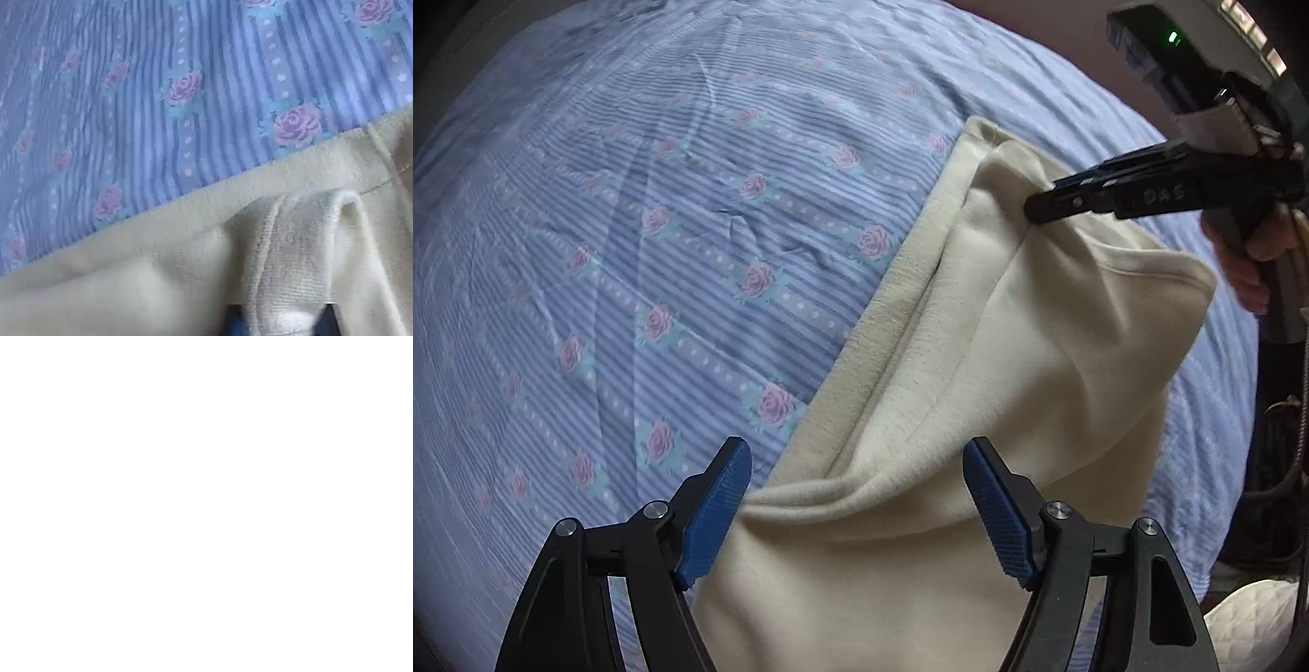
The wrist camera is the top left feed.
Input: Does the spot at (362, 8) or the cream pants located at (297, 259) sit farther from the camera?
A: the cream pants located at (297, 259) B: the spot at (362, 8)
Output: B
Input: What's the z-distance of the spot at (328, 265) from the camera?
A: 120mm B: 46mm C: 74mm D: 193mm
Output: A
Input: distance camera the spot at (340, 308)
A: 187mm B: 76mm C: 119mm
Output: C
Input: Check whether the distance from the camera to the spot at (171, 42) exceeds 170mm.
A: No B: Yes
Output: B
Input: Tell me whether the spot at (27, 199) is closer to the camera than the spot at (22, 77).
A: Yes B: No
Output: A
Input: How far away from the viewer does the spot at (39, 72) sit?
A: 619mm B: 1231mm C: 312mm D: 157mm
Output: C
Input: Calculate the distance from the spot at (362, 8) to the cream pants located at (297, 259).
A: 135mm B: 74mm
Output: A
